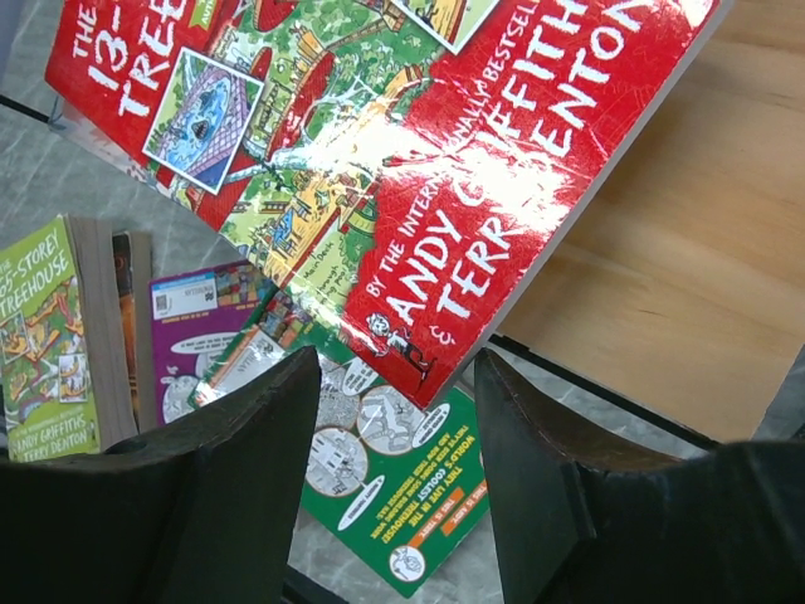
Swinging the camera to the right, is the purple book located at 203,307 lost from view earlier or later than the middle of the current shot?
earlier

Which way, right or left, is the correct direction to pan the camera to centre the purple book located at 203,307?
left

